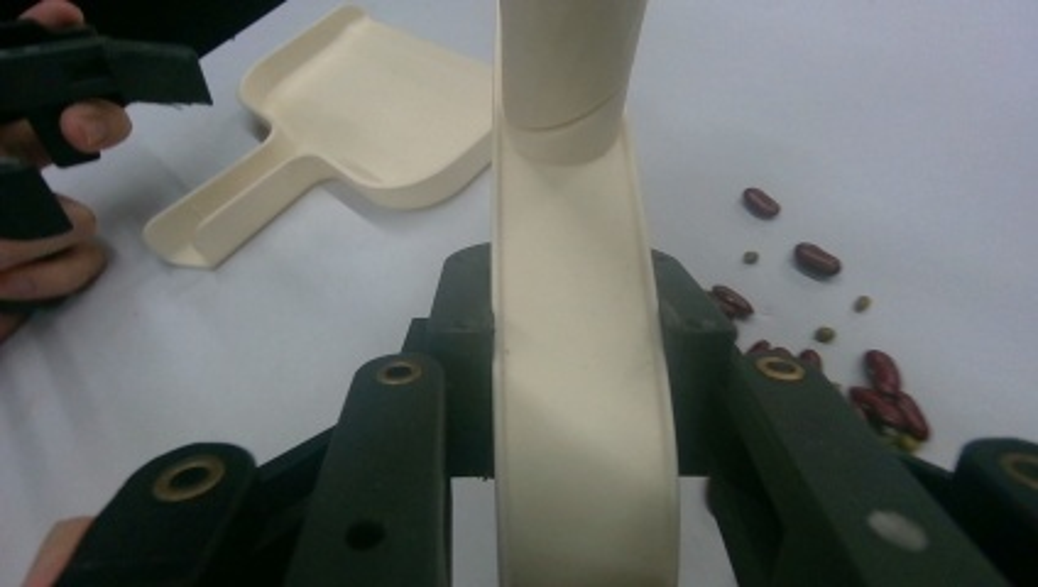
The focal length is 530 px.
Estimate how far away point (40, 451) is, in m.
0.21
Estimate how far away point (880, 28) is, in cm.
24.1
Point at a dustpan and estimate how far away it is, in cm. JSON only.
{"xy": [368, 101], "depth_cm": 29.4}
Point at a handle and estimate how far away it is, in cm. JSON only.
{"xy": [206, 226], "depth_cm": 23.5}
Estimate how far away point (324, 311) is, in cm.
22.0
